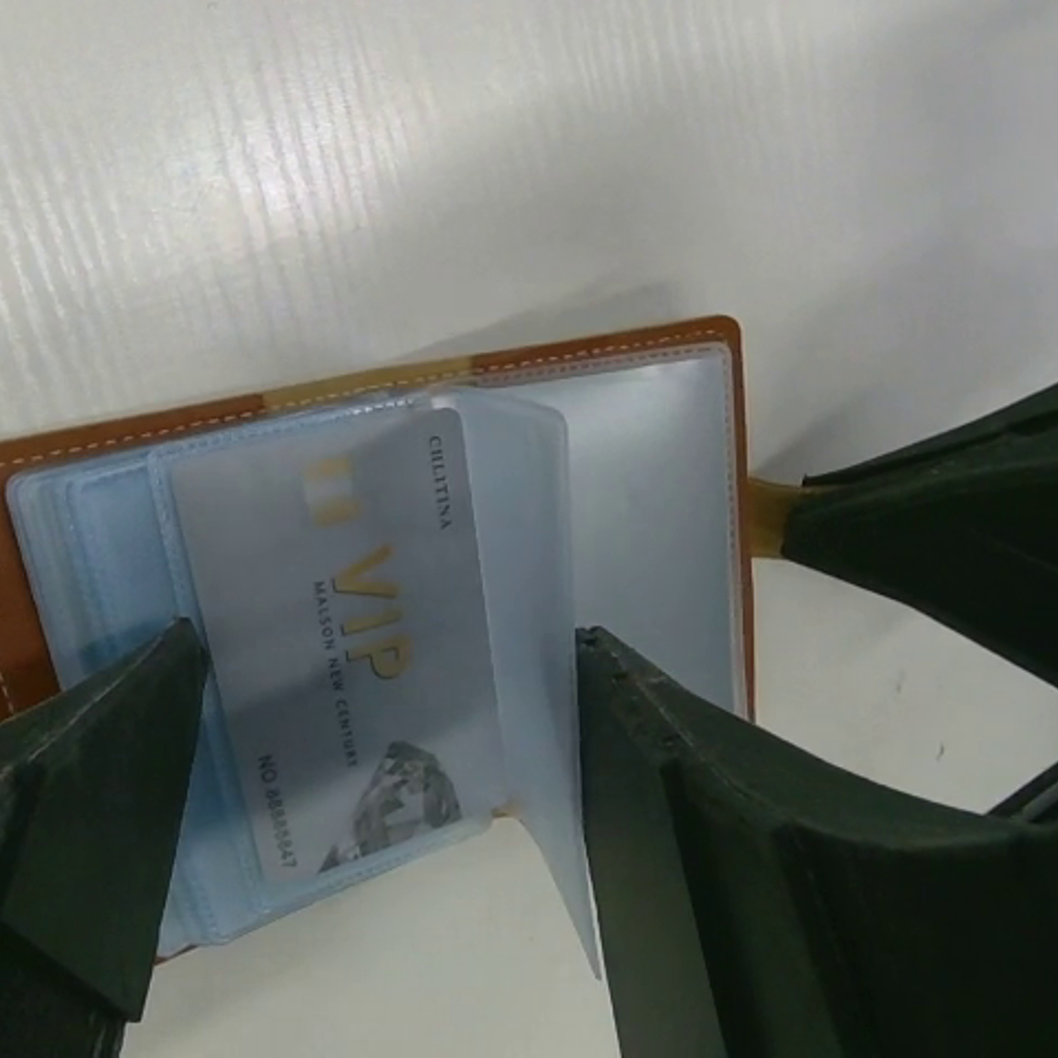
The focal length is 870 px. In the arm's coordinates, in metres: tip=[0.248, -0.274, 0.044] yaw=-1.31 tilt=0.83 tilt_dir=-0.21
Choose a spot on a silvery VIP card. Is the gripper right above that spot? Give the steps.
Silvery VIP card: at (327, 534)
Spot straight below the gripper: (352, 626)
Error right in the image ≈ -0.005 m
Error up in the image ≈ 0.018 m
Image right, in the arm's axes = (cos(yaw), sin(yaw)) = (cos(-1.31), sin(-1.31)) = (0.258, -0.966)
Image up, in the arm's axes = (-sin(yaw), cos(yaw)) = (0.966, 0.258)
Move = error right * image right + error up * image up = -0.005 * (0.258, -0.966) + 0.018 * (0.966, 0.258) = (0.016, 0.009) m
New position = tip + move = (0.248, -0.274) + (0.016, 0.009) = (0.264, -0.265) m
Length of the move = sqrt(0.016^2 + 0.009^2) = 0.018 m
Lined up (within 0.02 m)? 0.018 < 0.02, so yes
